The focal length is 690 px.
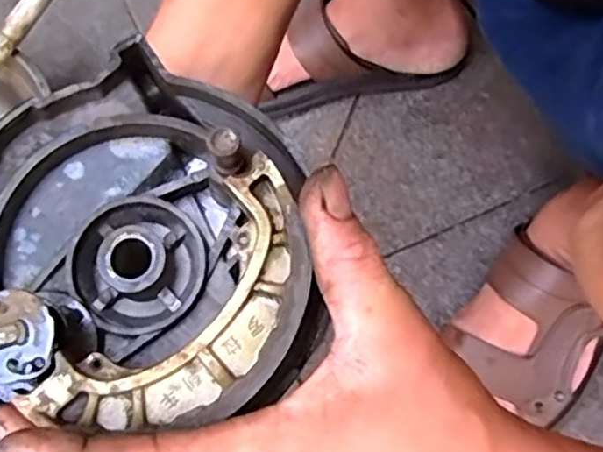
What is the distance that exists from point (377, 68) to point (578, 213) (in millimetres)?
234

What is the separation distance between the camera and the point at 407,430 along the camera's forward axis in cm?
22.0

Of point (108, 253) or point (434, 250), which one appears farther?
point (434, 250)

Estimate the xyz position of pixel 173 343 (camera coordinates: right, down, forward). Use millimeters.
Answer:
(-50, 46, 265)

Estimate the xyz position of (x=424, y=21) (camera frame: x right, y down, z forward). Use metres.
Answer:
(0.101, -0.170, 0.587)

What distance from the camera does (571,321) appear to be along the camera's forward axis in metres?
0.494

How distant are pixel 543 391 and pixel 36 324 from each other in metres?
0.378

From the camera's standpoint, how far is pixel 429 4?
579mm

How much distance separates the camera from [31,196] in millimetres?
274

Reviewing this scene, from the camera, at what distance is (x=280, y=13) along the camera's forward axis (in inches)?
13.58

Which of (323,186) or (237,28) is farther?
(237,28)

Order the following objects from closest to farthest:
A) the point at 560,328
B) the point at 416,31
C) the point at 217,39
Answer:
the point at 217,39
the point at 560,328
the point at 416,31

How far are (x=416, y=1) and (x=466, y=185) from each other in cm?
16.2

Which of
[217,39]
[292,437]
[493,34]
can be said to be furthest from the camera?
[493,34]

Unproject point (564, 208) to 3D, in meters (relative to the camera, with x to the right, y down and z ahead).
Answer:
(0.176, -0.011, 0.481)

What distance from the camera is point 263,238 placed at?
0.238 meters

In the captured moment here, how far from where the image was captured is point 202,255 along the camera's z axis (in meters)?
0.276

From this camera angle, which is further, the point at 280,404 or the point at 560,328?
the point at 560,328

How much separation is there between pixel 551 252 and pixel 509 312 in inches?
1.98

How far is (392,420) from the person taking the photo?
22.0cm

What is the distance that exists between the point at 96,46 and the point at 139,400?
1.918 ft

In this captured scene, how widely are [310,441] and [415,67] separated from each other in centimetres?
45.8

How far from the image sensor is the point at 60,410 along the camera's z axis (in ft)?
0.734
